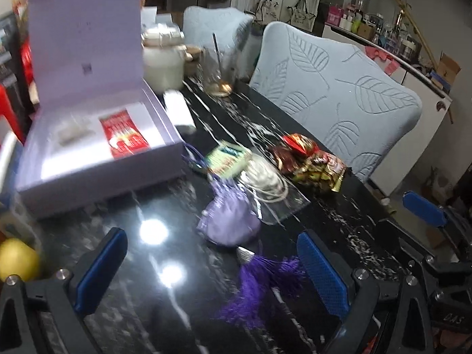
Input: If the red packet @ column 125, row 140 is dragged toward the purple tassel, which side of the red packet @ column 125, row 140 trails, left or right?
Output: left
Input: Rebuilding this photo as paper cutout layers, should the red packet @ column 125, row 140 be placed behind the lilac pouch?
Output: yes
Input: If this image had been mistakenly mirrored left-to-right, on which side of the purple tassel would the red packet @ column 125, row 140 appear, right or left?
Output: right
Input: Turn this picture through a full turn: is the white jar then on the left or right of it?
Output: left
